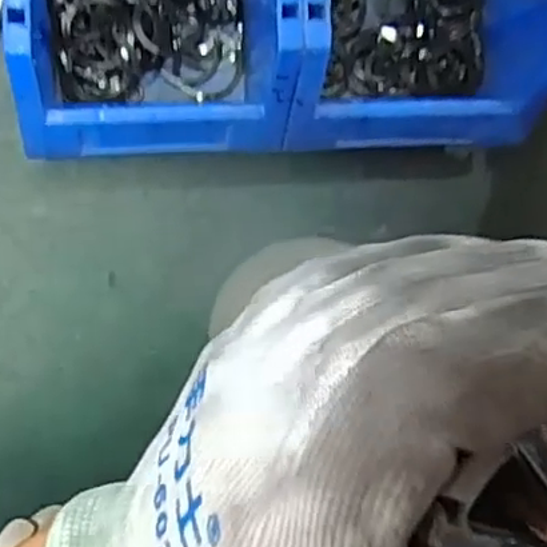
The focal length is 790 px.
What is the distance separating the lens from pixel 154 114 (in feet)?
1.002

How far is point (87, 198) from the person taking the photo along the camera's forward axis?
13.57 inches

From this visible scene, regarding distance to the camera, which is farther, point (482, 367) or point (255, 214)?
point (255, 214)

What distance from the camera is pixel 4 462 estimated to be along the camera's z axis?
0.345 m

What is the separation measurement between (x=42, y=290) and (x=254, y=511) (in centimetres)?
22.9

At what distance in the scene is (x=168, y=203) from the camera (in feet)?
1.156

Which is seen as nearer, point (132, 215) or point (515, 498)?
point (515, 498)

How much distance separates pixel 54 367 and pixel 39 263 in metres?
0.046

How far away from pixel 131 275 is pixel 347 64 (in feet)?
0.447

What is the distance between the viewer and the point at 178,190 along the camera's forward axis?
35.2 centimetres

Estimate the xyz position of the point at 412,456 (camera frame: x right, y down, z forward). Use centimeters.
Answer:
(2.1, 2.8, 12.8)

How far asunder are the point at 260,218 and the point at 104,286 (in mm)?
77

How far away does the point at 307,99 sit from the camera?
310 mm

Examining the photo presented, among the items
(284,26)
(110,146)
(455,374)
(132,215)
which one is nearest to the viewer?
(455,374)

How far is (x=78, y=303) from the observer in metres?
0.349

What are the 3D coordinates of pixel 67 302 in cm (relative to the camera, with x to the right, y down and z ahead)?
(-9.2, 1.3, 34.8)

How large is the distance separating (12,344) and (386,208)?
0.180 metres

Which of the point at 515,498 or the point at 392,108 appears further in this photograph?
the point at 392,108

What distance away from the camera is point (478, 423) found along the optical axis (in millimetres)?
127

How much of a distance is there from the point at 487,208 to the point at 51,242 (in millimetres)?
203

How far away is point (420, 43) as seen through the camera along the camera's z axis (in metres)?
0.357

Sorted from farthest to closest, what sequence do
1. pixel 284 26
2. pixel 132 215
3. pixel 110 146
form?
pixel 132 215, pixel 110 146, pixel 284 26

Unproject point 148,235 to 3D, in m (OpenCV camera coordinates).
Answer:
(-0.056, -0.017, 0.352)
